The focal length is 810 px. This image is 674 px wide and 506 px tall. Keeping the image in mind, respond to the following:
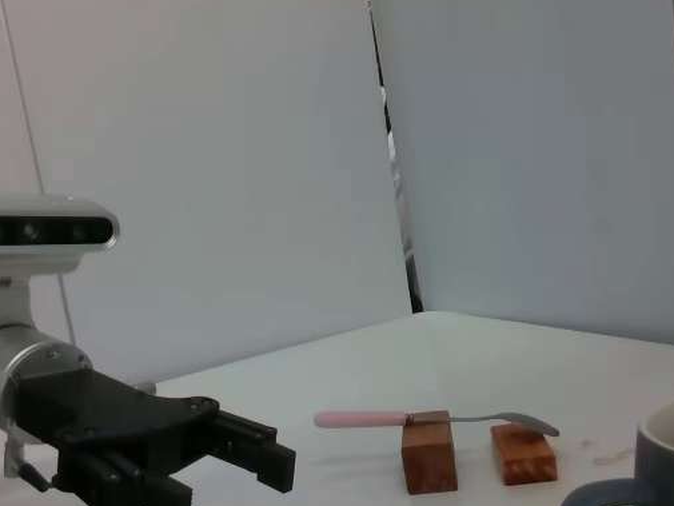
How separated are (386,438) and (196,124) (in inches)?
17.08

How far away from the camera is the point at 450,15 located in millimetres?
866

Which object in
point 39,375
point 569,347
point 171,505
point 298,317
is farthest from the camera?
point 298,317

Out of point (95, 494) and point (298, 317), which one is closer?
point (95, 494)

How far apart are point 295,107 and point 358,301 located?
24.0 centimetres

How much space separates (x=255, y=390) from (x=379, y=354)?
0.144 m

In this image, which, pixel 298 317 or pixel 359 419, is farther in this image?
pixel 298 317

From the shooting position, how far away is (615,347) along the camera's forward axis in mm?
737

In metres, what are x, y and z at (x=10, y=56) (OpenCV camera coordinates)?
(-0.313, -0.188, 0.777)

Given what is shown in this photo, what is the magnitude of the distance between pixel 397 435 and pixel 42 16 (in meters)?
0.530

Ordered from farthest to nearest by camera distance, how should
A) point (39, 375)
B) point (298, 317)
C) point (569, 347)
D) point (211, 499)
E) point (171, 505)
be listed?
point (298, 317) > point (569, 347) > point (211, 499) > point (39, 375) > point (171, 505)

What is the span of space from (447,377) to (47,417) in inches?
16.09

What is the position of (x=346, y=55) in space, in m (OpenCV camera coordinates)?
(0.011, -0.229, 0.942)

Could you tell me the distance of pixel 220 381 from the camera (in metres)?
0.829

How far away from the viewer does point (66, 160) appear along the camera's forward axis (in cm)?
80.6

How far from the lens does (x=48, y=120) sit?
31.36 inches

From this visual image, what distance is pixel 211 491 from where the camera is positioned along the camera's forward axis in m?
0.530

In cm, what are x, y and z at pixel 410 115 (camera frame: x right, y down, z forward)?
(8.6, -16.2, 95.7)

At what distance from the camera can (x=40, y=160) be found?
0.796 meters

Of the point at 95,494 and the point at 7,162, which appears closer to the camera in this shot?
the point at 95,494

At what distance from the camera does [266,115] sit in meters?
0.900

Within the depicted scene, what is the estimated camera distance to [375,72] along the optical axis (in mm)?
962

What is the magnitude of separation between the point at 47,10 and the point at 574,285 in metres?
0.583
